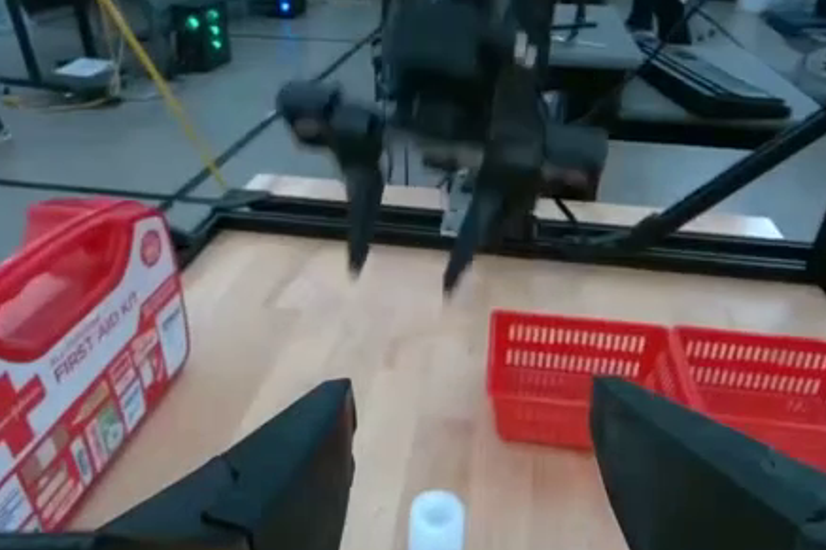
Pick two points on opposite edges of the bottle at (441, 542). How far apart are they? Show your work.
Actual span ≈ 3.4 cm
Endpoints: (407, 542), (464, 542)
Apparent span = 464 - 407 = 57 px
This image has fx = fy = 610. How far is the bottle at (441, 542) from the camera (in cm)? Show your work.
Distance = focal length × actual span / apparent span = 610 × 3.4 / 57 = 36.4 cm
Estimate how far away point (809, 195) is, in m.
2.644
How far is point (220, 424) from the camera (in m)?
0.493
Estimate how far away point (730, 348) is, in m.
0.521
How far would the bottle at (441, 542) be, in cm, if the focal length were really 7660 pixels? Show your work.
Distance = focal length × actual span / apparent span = 7660 × 3.4 / 57 = 456.9 cm
